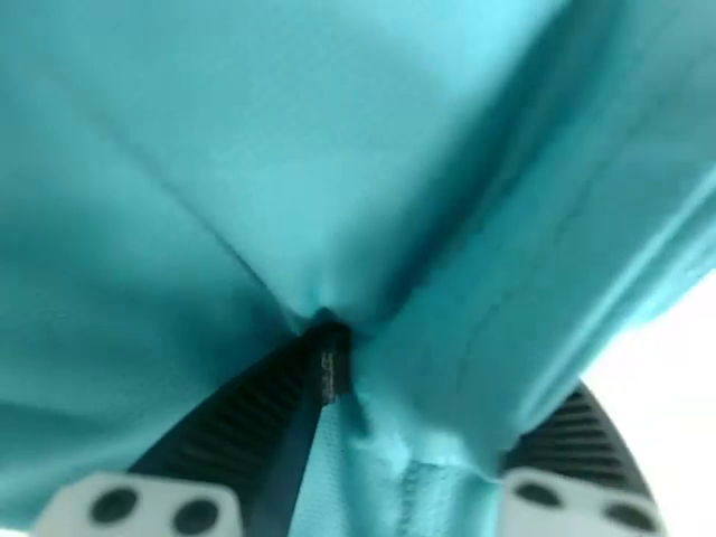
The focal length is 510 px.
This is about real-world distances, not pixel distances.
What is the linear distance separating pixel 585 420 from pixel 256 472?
0.060m

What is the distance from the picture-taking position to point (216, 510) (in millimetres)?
75

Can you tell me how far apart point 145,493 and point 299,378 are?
0.126 feet

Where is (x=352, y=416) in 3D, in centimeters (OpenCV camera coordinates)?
(0.0, 3.9, 12.6)

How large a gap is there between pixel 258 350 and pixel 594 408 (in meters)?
0.077

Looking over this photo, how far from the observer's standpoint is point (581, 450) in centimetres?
8.8

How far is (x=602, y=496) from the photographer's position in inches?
2.99

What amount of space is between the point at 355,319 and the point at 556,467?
0.185 feet

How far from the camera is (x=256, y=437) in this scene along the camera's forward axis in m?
0.092

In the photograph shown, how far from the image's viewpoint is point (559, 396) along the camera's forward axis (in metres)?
0.098

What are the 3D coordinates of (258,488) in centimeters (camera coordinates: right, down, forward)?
(-1.5, 3.6, 8.2)

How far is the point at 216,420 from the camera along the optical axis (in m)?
0.095

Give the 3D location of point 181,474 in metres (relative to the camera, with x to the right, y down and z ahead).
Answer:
(-0.028, 0.035, 0.083)

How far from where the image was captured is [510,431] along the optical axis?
0.098 meters

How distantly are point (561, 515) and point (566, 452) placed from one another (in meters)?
0.018

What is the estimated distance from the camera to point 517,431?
0.318 ft

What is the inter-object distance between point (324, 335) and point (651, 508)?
7.3 centimetres

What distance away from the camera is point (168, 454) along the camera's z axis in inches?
3.40
